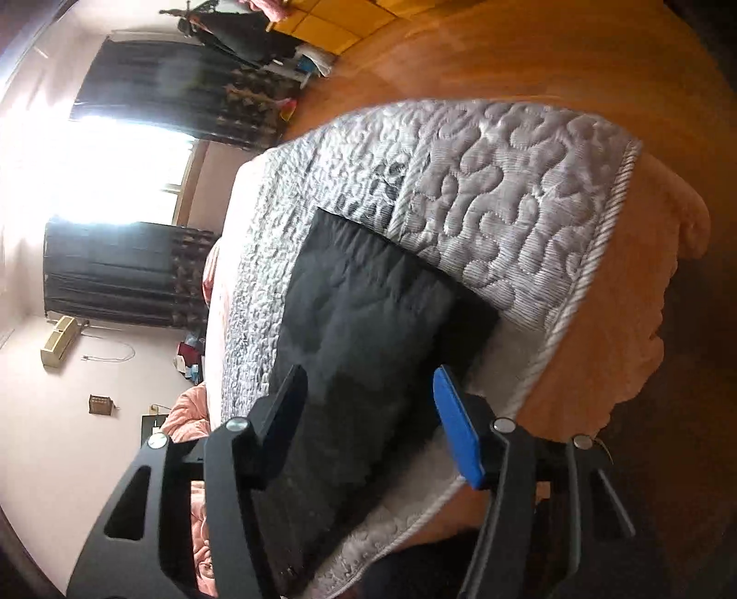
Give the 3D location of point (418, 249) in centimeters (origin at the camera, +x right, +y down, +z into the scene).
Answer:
(4.0, -4.2, 22.7)

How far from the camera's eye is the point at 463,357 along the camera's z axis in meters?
0.174

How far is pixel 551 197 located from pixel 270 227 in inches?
19.91

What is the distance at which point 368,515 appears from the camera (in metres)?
0.227

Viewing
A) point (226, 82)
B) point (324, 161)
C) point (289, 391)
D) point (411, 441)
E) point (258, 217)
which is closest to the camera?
point (289, 391)

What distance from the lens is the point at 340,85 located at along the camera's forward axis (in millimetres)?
1645

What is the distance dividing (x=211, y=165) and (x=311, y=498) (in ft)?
11.113

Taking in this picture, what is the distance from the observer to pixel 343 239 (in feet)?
0.831

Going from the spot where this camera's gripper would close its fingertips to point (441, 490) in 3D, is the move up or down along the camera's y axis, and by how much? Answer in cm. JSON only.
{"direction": "down", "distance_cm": 11.4}

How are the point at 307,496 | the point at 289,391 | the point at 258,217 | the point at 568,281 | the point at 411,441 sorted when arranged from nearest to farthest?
1. the point at 289,391
2. the point at 568,281
3. the point at 411,441
4. the point at 307,496
5. the point at 258,217

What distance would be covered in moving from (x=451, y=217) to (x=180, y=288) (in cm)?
351.5

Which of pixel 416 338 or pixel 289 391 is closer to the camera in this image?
pixel 289 391

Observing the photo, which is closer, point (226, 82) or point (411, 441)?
point (411, 441)

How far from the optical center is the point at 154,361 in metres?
2.426

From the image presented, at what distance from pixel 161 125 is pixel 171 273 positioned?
1.752m

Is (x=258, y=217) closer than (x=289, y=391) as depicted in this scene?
No

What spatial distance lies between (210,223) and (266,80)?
1.830 meters

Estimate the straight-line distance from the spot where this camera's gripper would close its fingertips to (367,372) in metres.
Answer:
0.087

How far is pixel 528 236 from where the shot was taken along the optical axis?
0.508ft

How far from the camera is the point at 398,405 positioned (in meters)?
0.196

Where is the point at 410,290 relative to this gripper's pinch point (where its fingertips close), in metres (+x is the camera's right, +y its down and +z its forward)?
(0.026, -0.043, 0.055)

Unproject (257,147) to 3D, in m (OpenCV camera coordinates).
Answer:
(-1.271, -1.738, 2.680)

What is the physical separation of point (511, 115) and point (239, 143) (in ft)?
10.874

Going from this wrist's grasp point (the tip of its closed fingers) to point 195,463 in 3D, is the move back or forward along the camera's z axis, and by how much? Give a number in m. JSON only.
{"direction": "back", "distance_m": 0.069}

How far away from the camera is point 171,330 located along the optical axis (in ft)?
9.728

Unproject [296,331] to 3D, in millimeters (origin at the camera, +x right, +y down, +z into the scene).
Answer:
(-81, 34, 305)

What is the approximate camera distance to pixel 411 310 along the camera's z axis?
183 mm
